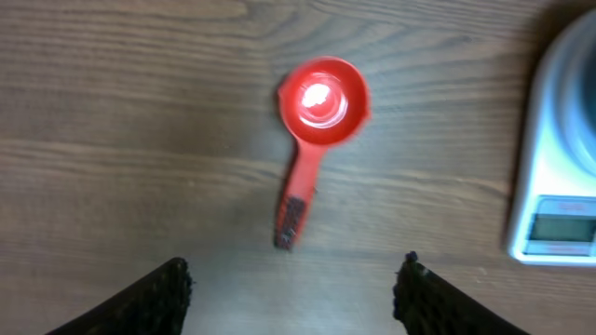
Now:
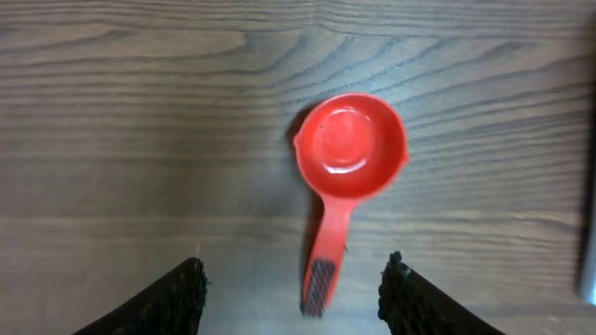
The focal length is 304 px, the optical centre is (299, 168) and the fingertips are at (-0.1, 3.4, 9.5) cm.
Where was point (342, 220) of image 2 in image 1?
[313, 163]
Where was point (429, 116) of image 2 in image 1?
[392, 89]
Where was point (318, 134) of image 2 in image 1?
[300, 90]
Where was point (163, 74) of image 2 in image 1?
[176, 32]
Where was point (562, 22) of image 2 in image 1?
[503, 24]
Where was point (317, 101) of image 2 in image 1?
[301, 64]
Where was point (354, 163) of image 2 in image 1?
[327, 118]
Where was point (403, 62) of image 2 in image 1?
[375, 43]
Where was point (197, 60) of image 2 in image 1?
[206, 23]
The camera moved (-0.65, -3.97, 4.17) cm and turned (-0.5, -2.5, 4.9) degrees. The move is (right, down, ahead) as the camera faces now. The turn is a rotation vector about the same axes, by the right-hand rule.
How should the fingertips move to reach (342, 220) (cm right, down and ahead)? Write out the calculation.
Match in image 1: (313, 163)
Lens distortion: small
Without the rotation = (313, 163) rotated by (0.5, 2.5, -4.9) degrees = (326, 159)
Disparity in y = 159 - 220 = -61 px
Pixels from centre = 159 - 168 = -9 px
Depth = (focal length × move down - pixels from centre × move ahead) / disparity = (304 × (-3.97) - (-9) × 4.17) / (-61) = (-1206.88 - (-37.53)) / (-61) = -1169.35 / (-61) = 19.2 cm
Right of the camera = (x - centre x) × depth / focal length = (342 - 299) × 19.2 / 304 = 2.7 cm
Down from the camera = (y - centre y) × depth / focal length = (220 - 168) × 19.2 / 304 = 3.3 cm
Offset = (right, down, depth) - fingertips = (2.7, 3.3, 19.2) - (-0.1, 3.4, 9.5) = (2.8, -0.1, 9.7) cm
Is that point where the fingertips would close? no
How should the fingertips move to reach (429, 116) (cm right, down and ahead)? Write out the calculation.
Match in image 1: (392, 89)
Lens distortion: small
Without the rotation = (392, 89) rotated by (0.5, 2.5, -4.9) degrees = (400, 77)
Disparity in y = 77 - 116 = -39 px
Pixels from centre = 77 - 168 = -91 px
Depth = (focal length × move down - pixels from centre × move ahead) / disparity = (304 × (-3.97) - (-91) × 4.17) / (-39) = (-1206.88 - (-379.47)) / (-39) = -827.41 / (-39) = 21.2 cm
Right of the camera = (x - centre x) × depth / focal length = (429 - 299) × 21.2 / 304 = 9.1 cm
Down from the camera = (y - centre y) × depth / focal length = (116 - 168) × 21.2 / 304 = -3.6 cm
Offset = (right, down, depth) - fingertips = (9.1, -3.6, 21.2) - (-0.1, 3.4, 9.5) = (9.2, -7.0, 11.7) cm
Is that point where the fingertips would close? no
